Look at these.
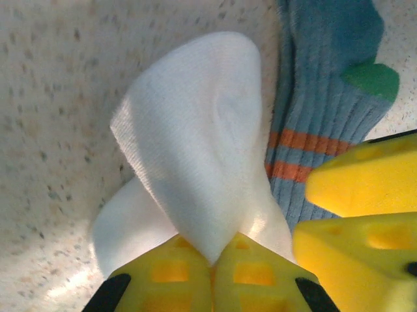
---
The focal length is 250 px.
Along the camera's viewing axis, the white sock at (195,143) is 8.0 cm out.
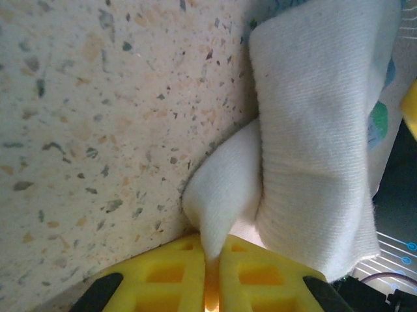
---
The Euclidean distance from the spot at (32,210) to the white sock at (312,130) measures 7.2 cm.
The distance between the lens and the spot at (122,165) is 6.2 cm.
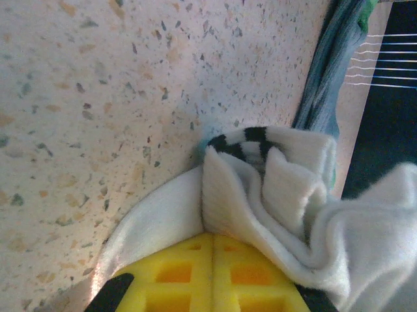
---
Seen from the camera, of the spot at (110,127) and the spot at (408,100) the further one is the spot at (408,100).
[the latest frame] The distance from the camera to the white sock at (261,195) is 8.2 cm.
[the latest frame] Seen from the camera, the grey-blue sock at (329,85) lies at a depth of 17.4 cm.
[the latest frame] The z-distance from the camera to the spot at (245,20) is 10.0 cm.
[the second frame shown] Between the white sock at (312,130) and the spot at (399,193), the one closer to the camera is the white sock at (312,130).
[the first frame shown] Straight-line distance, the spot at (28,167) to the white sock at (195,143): 7.6 cm.
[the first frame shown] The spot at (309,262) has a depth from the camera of 8.2 cm.
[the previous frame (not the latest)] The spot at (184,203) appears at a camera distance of 8.1 cm.
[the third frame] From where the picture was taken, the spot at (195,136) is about 9.2 cm away.
